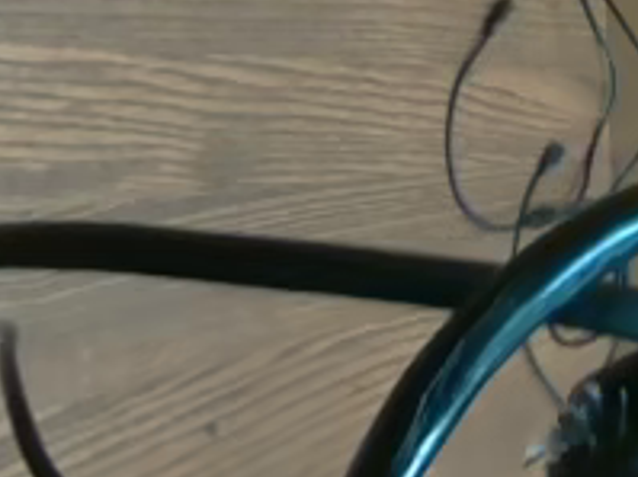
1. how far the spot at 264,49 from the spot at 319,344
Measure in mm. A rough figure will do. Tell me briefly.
About 178 mm.
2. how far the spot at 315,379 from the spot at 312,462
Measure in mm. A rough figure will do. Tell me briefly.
About 50 mm.
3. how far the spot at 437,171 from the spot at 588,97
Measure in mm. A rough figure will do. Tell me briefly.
About 258 mm.
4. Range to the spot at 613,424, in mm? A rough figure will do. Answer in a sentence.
I'd estimate 117 mm.
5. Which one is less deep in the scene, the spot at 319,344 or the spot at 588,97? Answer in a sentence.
It's the spot at 319,344.
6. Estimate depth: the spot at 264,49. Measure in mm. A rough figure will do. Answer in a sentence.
The spot at 264,49 sits about 584 mm away.
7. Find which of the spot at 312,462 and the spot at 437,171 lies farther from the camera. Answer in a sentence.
That would be the spot at 437,171.
